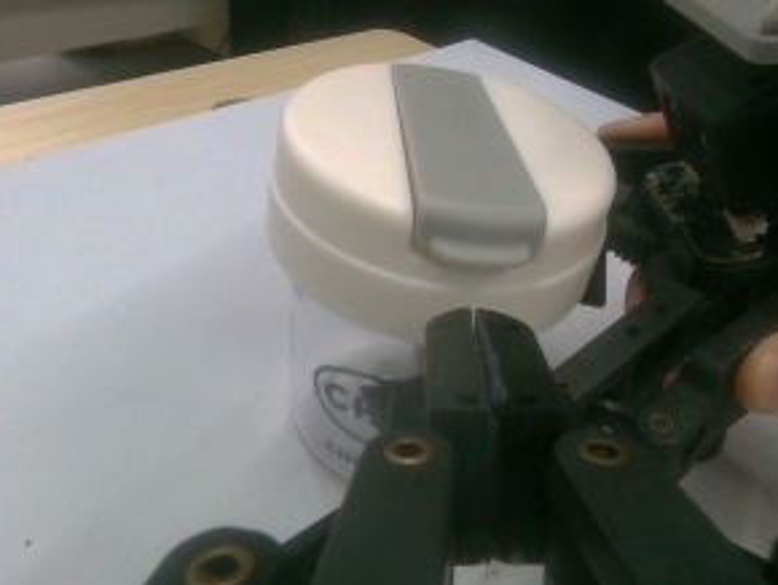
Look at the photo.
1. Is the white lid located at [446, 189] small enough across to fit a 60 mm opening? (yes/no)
No
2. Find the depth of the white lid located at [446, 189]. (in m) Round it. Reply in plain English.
The camera is separated from the white lid located at [446, 189] by 0.12 m.
